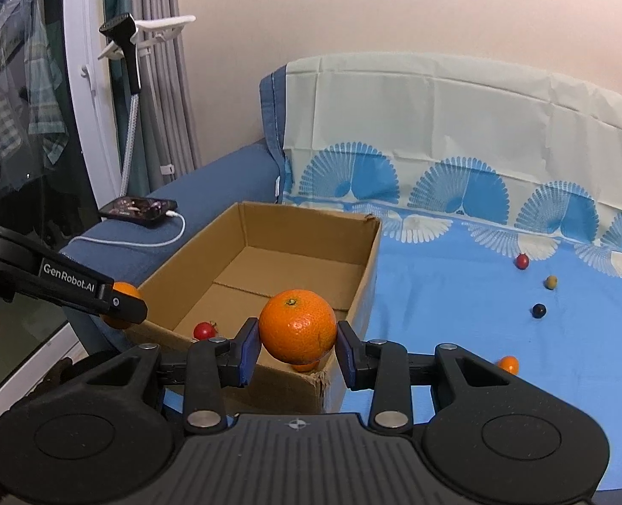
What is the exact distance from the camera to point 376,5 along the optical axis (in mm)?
706

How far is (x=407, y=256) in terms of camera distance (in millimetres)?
645

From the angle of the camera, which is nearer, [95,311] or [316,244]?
[95,311]

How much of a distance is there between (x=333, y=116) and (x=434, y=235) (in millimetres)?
390

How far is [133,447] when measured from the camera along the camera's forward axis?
0.141 ft

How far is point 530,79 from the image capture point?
22.11 inches

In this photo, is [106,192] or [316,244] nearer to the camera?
[316,244]

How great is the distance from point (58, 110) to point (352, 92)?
4.264 feet

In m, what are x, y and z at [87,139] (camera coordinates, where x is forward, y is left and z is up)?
(0.935, 0.840, 0.430)

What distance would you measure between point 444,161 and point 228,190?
0.515 metres

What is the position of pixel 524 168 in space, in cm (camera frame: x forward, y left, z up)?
(64.5, -53.4, 20.8)

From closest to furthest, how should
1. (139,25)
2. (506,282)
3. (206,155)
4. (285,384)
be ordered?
(285,384) → (506,282) → (139,25) → (206,155)

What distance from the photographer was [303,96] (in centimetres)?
77.9

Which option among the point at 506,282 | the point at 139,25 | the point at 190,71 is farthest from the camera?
the point at 190,71

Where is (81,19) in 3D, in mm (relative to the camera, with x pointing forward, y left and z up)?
(694, 831, 864)

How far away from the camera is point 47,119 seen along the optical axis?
0.984 metres

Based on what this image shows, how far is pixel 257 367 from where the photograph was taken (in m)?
0.287

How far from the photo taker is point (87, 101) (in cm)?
87.6

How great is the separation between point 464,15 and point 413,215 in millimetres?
613

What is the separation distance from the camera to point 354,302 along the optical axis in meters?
0.355

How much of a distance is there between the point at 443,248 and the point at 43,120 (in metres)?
1.651

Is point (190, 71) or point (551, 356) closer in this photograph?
point (551, 356)

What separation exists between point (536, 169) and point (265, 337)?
2.654 feet
